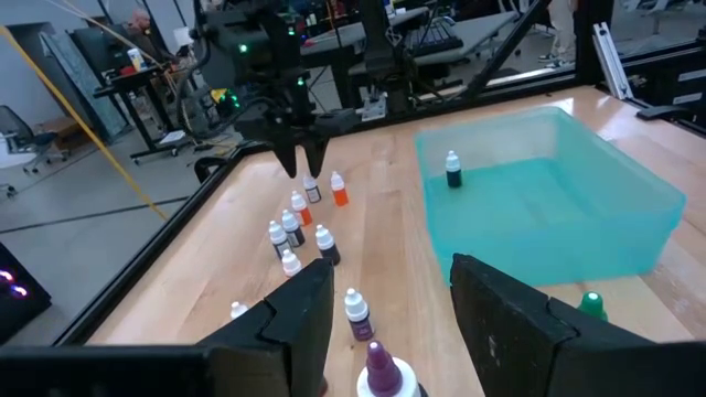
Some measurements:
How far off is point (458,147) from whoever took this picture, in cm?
~49.1 cm
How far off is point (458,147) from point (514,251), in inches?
~9.6 in
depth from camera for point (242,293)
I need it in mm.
~391 mm
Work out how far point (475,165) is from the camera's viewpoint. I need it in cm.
~50.0 cm
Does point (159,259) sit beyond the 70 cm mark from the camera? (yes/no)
No
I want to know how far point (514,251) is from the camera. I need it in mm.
~277 mm
